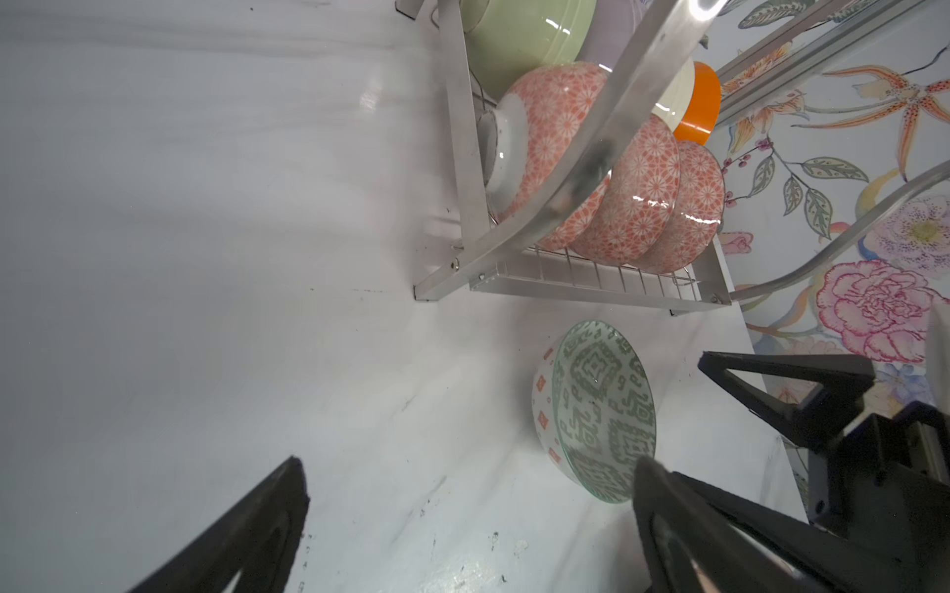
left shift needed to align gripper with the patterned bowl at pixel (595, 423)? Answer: no
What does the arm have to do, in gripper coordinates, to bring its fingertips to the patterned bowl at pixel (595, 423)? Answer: right by 11.1 cm, down by 14.0 cm, forward by 14.6 cm
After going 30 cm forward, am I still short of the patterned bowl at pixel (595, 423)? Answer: no
